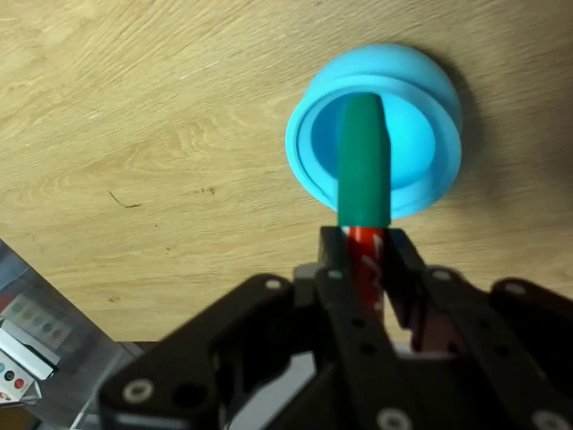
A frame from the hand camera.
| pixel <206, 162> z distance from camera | 0.399 m. |
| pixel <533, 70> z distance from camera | 0.272 m. |
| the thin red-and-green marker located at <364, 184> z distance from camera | 0.163 m. |
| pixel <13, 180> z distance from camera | 0.514 m. |
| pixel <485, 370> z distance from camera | 0.084 m. |
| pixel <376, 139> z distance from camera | 0.169 m. |
